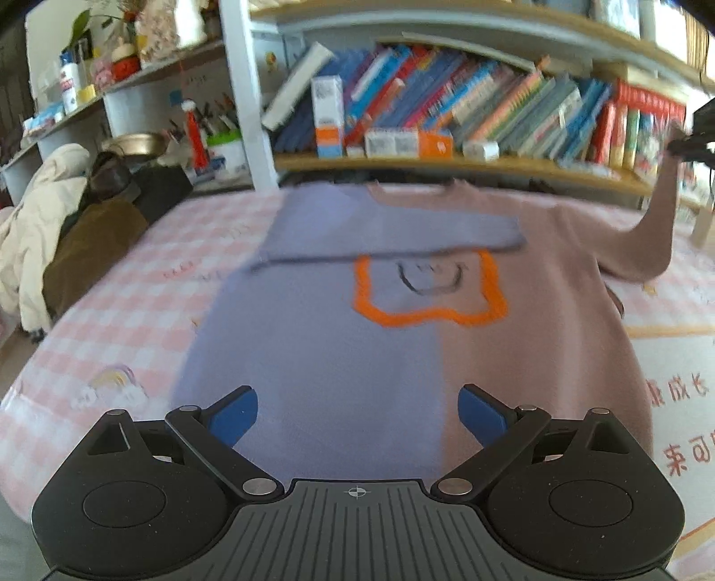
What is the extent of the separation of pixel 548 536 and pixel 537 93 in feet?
2.106

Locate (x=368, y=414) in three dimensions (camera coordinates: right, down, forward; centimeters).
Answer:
(0.6, 6.7, 20.1)

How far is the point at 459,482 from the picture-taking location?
60 mm

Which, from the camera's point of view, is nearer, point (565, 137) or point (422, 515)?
point (422, 515)

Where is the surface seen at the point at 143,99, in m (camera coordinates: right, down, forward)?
(-0.563, -0.542, 0.609)

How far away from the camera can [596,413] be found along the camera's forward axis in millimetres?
78

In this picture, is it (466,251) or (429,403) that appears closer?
(429,403)

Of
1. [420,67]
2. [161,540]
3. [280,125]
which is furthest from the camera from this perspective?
[280,125]

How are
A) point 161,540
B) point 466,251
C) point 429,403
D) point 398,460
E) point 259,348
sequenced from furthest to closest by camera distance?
point 466,251
point 259,348
point 429,403
point 398,460
point 161,540

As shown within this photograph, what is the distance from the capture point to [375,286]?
0.991 ft

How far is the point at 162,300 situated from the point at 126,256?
7.42 inches

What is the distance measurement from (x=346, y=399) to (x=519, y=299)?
0.174 metres

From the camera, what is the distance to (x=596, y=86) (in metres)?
0.394

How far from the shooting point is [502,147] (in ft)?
1.680

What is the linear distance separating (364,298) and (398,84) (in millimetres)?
421

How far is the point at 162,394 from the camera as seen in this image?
0.231 metres

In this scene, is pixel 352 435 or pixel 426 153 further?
pixel 426 153

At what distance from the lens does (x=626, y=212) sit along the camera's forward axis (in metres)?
0.429

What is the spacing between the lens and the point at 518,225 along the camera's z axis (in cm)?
36.9

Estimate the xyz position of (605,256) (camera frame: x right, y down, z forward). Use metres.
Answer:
(0.293, -0.060, 0.314)

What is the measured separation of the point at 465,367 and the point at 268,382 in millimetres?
138

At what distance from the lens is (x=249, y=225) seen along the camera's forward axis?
1.469ft

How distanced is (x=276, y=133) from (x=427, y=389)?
0.560 metres
